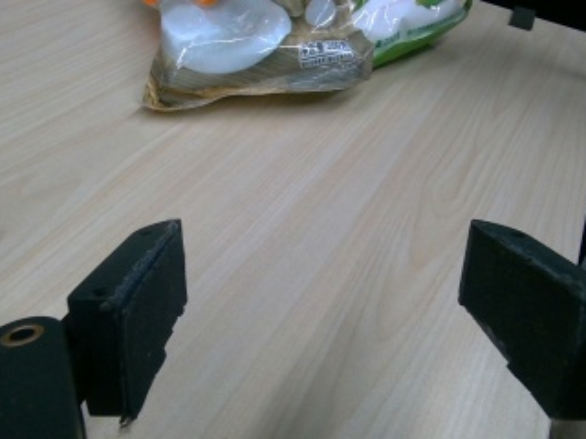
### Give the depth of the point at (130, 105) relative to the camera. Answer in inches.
9.8

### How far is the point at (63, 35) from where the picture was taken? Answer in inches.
11.6

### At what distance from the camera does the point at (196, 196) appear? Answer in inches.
8.2

